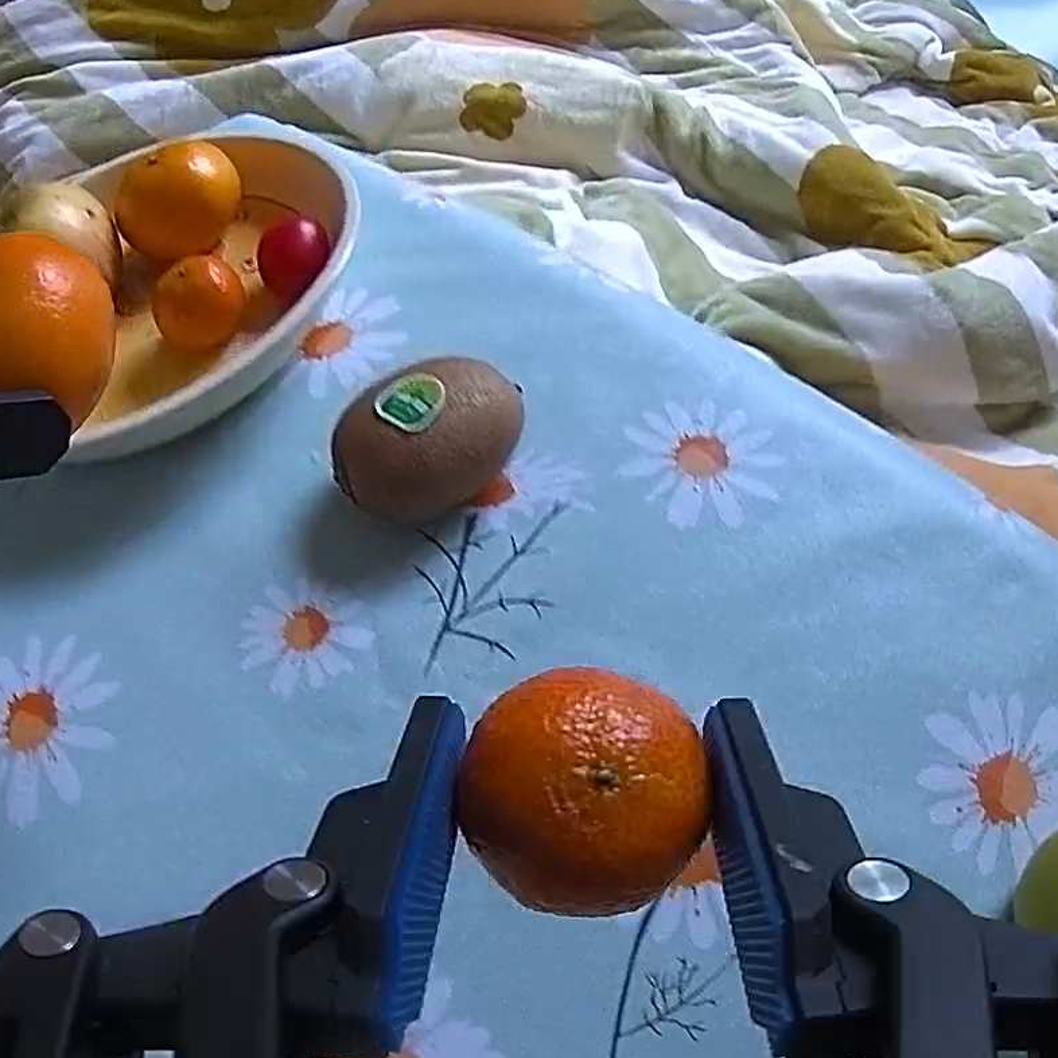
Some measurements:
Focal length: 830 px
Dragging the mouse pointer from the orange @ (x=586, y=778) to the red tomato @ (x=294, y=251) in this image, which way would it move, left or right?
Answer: left
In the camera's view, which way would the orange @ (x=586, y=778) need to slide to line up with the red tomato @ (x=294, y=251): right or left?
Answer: left
